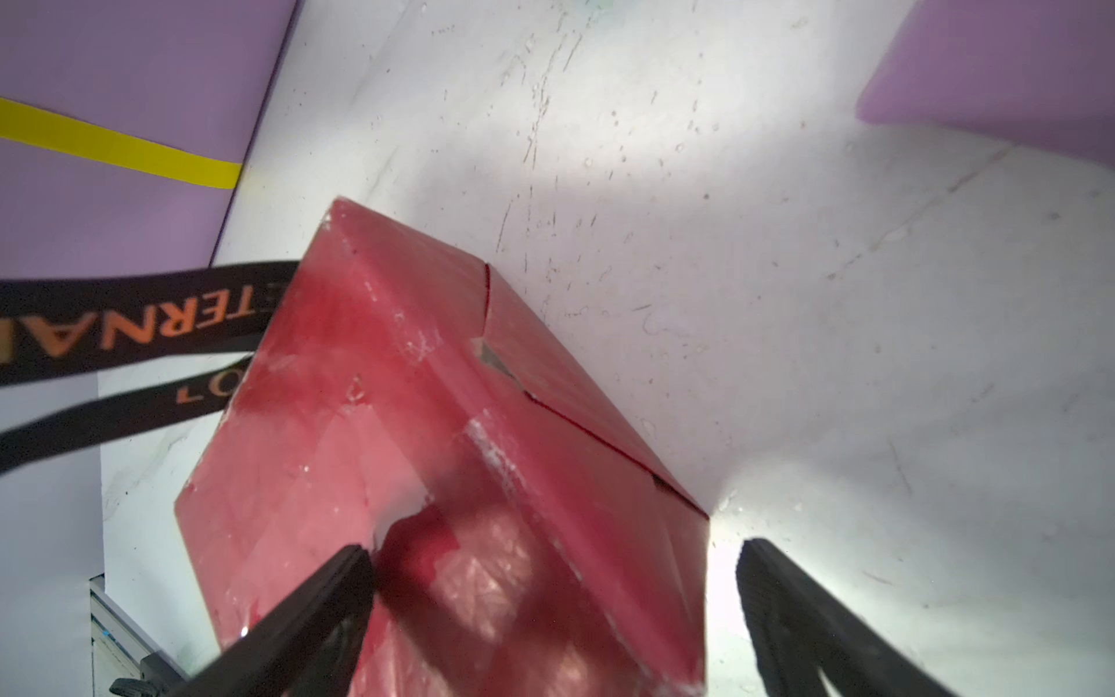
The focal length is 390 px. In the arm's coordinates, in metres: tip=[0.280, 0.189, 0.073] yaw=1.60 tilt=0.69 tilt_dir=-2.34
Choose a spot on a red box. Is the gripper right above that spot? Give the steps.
Red box: at (420, 434)
Where the gripper would land: (552, 563)
Error right in the picture ≈ -0.026 m
Error up in the picture ≈ 0.030 m
Picture right, in the arm's axes = (cos(yaw), sin(yaw)) = (cos(1.60), sin(1.60)) = (-0.029, 1.000)
Picture up, in the arm's axes = (-sin(yaw), cos(yaw)) = (-1.000, -0.029)
Move = error right × picture right + error up × picture up = -0.026 × (-0.029, 1.000) + 0.030 × (-1.000, -0.029) = (-0.029, -0.027) m
Goal = tip + move = (0.280, 0.189) + (-0.029, -0.027) = (0.251, 0.162) m
Distance to move = √((-0.029)² + (-0.027)²) = 0.040 m
Lined up (within 0.02 m)? 0.040 ≥ 0.02, so no
